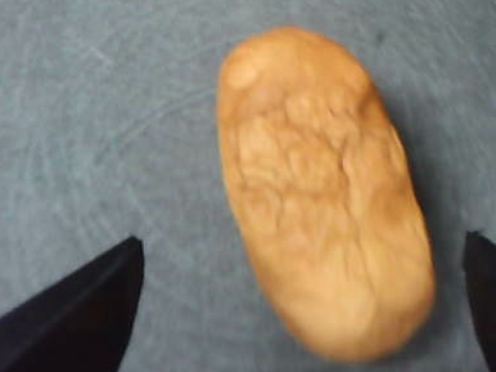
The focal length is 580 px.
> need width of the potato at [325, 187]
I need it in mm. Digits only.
49
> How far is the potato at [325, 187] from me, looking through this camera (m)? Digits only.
0.151
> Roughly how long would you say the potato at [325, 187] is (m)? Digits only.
0.093
